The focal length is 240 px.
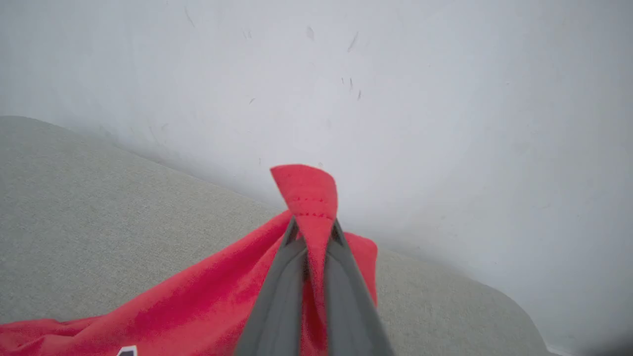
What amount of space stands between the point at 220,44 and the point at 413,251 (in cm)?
54.3

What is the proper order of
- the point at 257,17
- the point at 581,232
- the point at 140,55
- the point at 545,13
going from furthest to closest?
the point at 140,55 > the point at 581,232 > the point at 257,17 > the point at 545,13

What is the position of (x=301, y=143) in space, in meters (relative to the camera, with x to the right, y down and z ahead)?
(-0.029, -0.101, 0.457)

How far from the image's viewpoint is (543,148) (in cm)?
34.3

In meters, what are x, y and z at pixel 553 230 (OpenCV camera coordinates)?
(0.413, 0.059, 0.409)

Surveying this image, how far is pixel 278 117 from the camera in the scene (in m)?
0.440

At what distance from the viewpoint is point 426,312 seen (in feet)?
1.014

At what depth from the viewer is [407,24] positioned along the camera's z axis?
12.14 inches

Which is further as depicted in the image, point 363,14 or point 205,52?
point 205,52

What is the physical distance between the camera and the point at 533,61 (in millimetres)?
290

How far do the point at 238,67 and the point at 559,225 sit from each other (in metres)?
0.611

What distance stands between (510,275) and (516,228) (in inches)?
5.15

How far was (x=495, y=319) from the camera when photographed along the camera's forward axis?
324 mm

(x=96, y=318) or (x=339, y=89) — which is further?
(x=339, y=89)

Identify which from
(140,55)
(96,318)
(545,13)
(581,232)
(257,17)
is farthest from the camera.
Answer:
(140,55)

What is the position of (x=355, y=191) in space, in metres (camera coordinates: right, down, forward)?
(0.077, -0.010, 0.485)

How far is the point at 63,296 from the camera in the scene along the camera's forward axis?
0.235 metres

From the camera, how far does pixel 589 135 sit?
1.034 ft

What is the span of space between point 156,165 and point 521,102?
0.586m

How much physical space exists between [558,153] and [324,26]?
0.385 meters

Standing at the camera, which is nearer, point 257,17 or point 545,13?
point 545,13

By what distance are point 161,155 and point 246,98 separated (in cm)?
30.8

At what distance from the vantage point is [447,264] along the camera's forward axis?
524 mm
